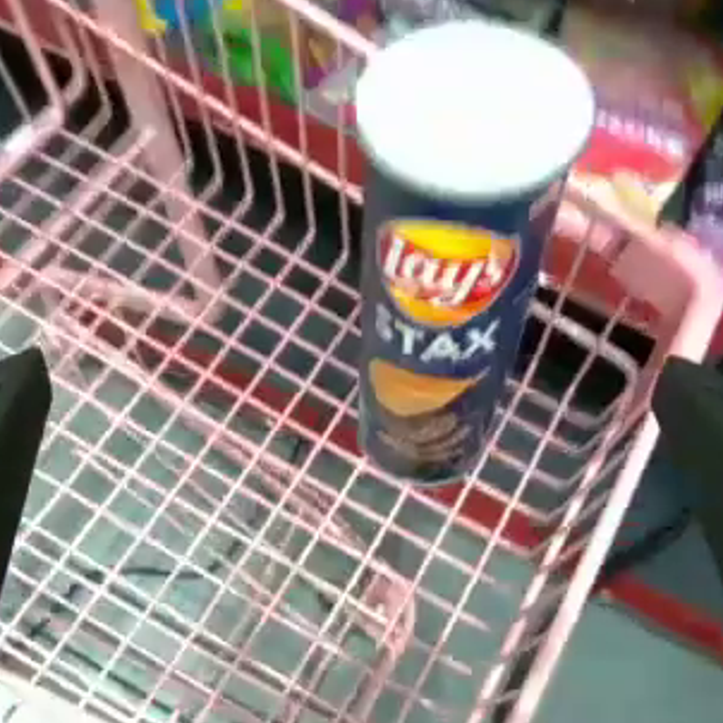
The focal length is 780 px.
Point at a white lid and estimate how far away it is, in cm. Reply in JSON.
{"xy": [472, 99], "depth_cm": 22.2}
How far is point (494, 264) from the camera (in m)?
0.24
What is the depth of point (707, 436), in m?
0.12
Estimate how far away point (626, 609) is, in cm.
91.4
